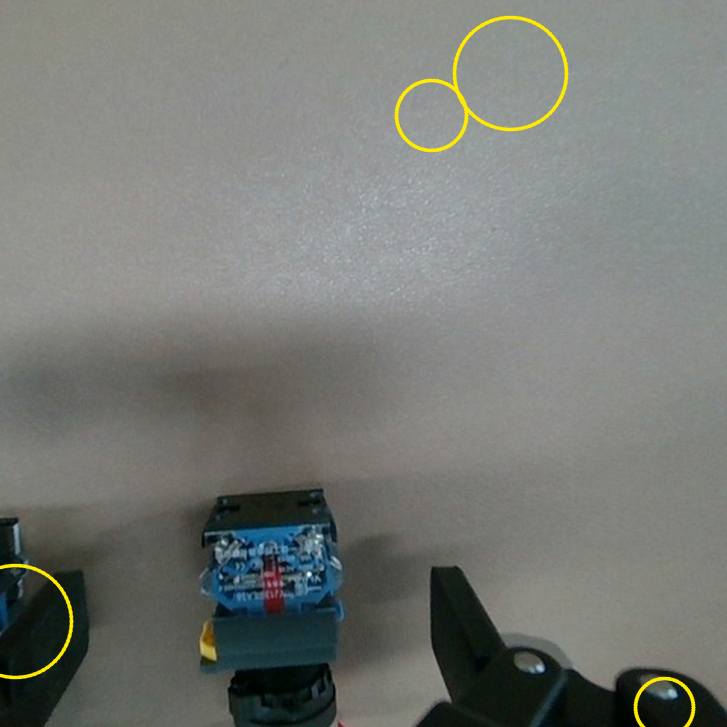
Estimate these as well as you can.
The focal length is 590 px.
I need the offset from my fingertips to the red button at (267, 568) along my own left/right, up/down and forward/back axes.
Right 0.3 centimetres, up 0.6 centimetres, back 0.7 centimetres.

